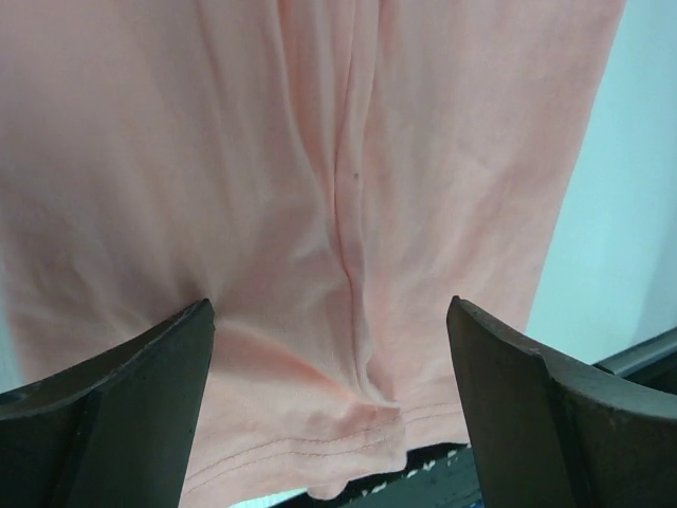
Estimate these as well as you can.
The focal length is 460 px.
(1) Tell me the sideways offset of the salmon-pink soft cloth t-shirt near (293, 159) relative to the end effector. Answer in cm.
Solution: left: 1.1 cm
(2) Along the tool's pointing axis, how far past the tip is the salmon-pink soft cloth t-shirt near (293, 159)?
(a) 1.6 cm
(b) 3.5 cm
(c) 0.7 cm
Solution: b
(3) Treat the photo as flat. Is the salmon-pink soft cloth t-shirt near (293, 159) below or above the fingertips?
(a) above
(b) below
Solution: a
